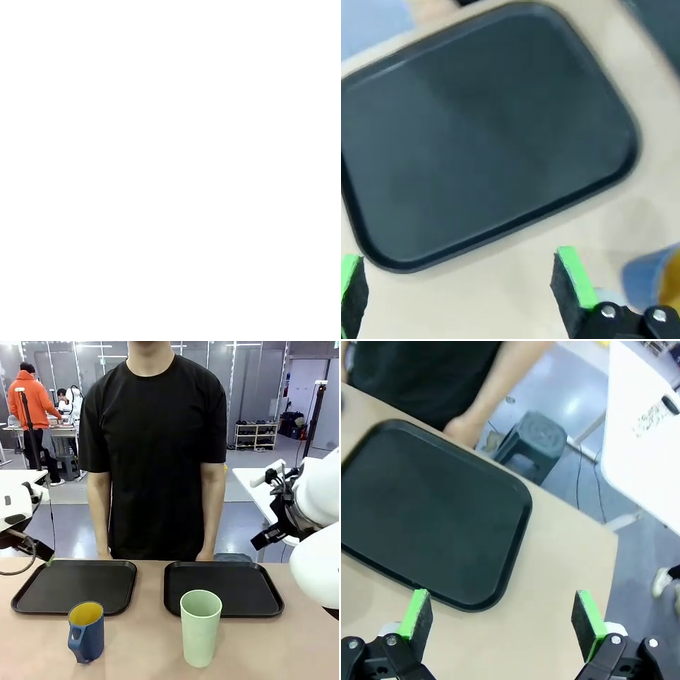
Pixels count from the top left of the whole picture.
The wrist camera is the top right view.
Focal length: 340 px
Estimate the distance from the camera to the dark blue mug seen at <679, 284>. [millimetres]
Answer: 298 mm
Pixel <368, 154> and the dark blue mug seen at <679, 284>: distance? [millimetres]
Answer: 373 mm
Say the depth of pixel <633, 205>. [millimetres]
Answer: 359 mm
